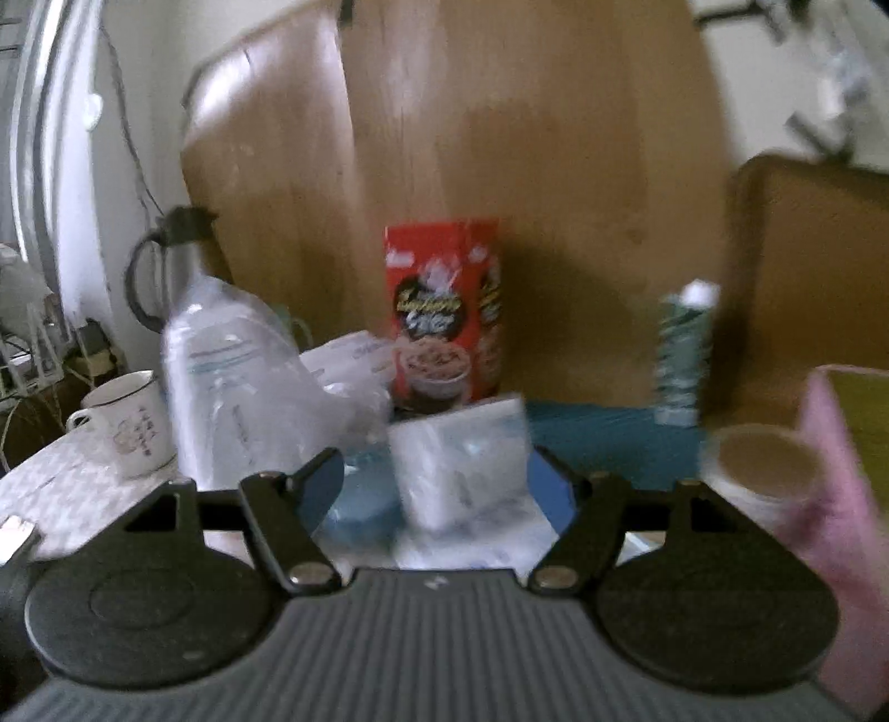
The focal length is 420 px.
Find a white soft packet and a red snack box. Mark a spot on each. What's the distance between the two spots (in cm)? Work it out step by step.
White soft packet: at (458, 462), depth ≈ 21.2 cm
Red snack box: at (443, 269), depth ≈ 32.8 cm
Offset in the image plane ≈ 12.6 cm
Depth offset = 32.8 - 21.2 = 11.6 cm
Straight-line distance = √(offset in the image plane² + depth offset²) = √(12.6² + 11.6²) = 17.1 cm
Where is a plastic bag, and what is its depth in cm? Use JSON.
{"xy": [248, 410], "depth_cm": 20.3}
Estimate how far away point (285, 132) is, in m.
0.464
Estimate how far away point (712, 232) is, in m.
0.311
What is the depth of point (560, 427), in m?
0.342
